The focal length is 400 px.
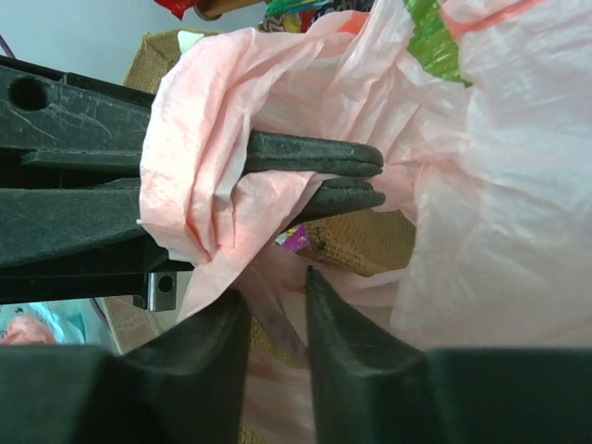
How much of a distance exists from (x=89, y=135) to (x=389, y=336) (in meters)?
0.080

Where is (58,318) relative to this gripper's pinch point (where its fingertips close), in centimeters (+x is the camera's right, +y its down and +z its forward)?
(-40.5, 14.7, 52.7)

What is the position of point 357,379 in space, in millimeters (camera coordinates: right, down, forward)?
(7, 19, 47)

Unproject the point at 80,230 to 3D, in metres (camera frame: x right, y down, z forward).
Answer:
(-0.049, 0.002, 0.089)

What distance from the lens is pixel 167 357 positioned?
2.73 inches

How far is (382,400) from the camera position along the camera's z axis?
4.6 centimetres

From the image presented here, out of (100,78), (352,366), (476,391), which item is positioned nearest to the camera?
(476,391)

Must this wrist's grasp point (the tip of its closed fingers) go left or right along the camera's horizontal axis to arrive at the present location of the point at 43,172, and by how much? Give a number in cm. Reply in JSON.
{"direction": "left", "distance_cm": 5.3}

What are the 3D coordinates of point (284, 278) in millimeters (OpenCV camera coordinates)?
(-4, 19, 137)

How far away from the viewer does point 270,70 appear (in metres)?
0.097

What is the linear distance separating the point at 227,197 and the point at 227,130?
0.015m

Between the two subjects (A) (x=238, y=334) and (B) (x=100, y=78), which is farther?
(B) (x=100, y=78)

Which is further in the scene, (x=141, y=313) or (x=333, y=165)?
(x=141, y=313)

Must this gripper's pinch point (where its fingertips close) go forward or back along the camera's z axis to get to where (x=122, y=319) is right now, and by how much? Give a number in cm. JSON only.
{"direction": "forward", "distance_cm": 11.8}

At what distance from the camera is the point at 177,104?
0.086m

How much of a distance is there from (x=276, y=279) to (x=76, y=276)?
61 mm

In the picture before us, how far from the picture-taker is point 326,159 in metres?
0.091

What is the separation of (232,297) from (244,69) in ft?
0.194

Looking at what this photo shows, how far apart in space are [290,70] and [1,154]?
72 millimetres

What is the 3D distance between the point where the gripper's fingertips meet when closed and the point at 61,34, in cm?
65.0

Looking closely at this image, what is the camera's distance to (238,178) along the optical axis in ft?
0.287

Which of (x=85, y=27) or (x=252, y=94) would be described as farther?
(x=85, y=27)

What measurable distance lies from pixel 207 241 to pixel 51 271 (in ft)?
0.175

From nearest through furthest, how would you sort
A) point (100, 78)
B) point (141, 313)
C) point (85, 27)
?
point (141, 313), point (85, 27), point (100, 78)

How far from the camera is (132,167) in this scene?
90mm

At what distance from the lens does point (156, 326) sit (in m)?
0.276

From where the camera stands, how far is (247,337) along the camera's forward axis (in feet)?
0.394
